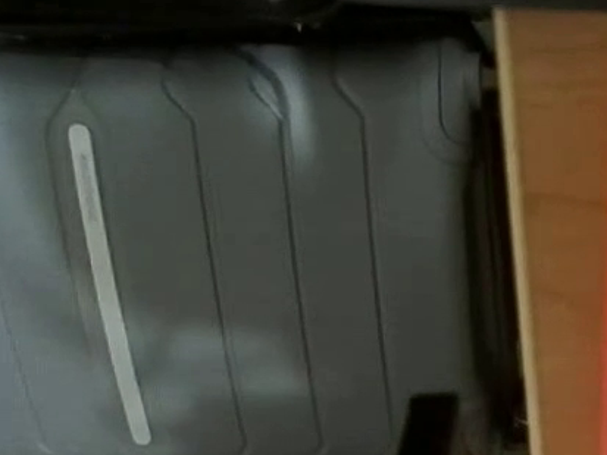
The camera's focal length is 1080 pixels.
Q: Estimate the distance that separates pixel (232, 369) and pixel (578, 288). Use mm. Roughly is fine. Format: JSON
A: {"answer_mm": 716}
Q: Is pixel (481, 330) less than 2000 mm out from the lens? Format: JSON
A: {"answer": true}
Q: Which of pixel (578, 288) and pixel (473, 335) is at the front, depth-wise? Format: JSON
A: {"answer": "pixel (578, 288)"}
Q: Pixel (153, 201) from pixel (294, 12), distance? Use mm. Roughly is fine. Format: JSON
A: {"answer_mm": 178}
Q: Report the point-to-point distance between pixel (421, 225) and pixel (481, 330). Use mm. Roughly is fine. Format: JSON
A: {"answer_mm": 103}
